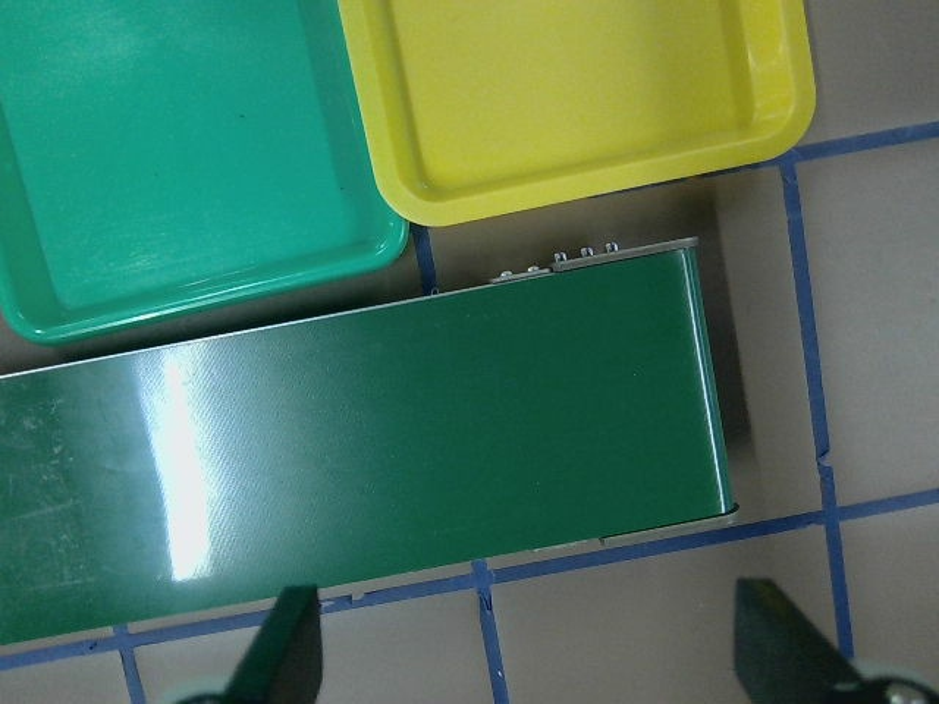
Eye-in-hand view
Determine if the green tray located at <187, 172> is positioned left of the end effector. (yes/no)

Yes

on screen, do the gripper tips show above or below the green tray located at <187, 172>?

Below

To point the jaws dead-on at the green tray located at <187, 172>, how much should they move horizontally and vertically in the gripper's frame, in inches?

Left: 7.5 in and up: 5.5 in

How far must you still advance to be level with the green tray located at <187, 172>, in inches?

11.0 in

